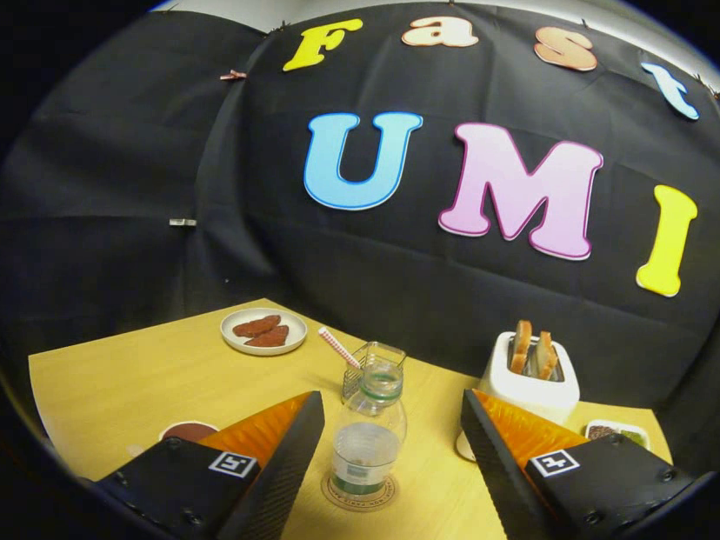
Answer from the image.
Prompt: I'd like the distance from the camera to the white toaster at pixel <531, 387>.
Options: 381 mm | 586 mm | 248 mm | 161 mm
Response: 248 mm

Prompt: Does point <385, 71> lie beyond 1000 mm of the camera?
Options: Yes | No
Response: No

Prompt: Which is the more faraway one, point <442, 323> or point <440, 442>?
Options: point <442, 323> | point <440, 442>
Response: point <442, 323>

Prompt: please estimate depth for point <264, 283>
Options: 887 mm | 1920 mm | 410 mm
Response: 887 mm

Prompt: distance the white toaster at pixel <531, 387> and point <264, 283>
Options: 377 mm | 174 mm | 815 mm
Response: 815 mm

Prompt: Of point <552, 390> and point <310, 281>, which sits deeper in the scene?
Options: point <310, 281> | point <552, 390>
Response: point <310, 281>

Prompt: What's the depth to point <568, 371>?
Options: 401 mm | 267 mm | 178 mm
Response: 267 mm

